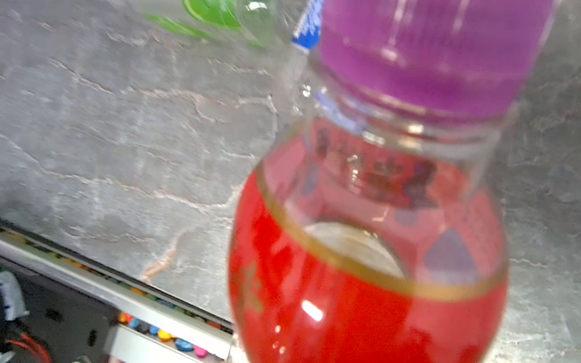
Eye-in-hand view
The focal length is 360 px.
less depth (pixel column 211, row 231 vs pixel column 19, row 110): pixel column 211, row 231
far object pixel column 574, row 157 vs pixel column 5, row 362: pixel column 5, row 362
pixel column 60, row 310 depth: 30.3 cm
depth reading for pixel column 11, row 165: 33.2 cm
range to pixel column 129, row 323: 29.9 cm
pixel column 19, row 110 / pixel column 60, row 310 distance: 15.6 cm
